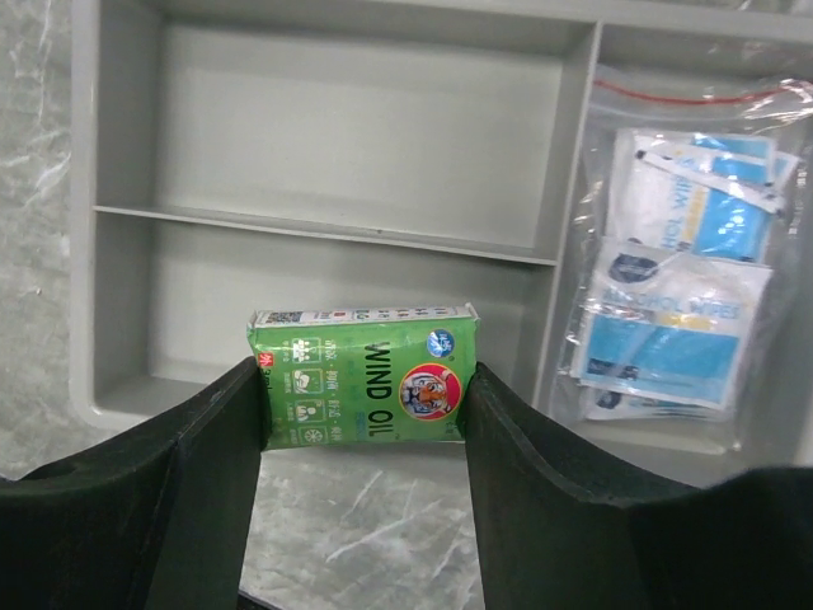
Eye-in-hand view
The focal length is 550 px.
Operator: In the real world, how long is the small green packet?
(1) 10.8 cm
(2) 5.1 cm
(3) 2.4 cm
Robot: (2) 5.1 cm
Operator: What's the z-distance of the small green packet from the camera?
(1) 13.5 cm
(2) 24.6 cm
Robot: (1) 13.5 cm
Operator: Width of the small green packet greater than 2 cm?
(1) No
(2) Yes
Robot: (2) Yes
